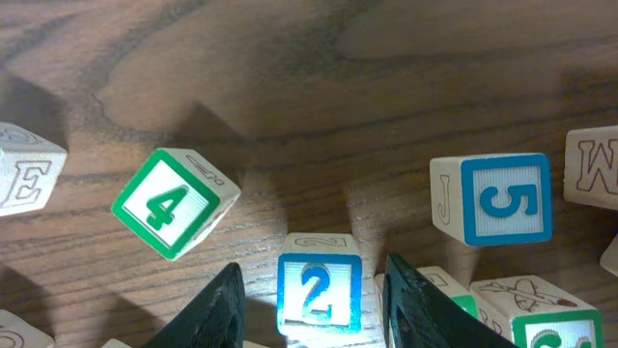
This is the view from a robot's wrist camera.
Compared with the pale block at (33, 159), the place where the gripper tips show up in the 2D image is lower.
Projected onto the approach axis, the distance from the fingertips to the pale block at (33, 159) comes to 4 centimetres.
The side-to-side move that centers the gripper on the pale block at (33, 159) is 11 centimetres to the left.
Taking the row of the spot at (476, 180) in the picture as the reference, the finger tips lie below it.
